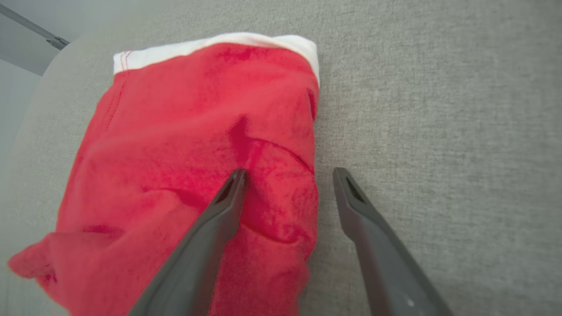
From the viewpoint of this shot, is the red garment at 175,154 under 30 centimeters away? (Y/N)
Y

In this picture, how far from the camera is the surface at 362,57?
around 12.4 centimeters

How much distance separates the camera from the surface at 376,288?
around 6.1 centimeters

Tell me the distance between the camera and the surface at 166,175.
around 11.7 centimeters

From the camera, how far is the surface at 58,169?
around 22.4 centimeters

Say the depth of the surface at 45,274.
around 11.9 centimeters

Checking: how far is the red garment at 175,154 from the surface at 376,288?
around 10.5 centimeters

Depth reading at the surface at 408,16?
around 12.2 centimeters

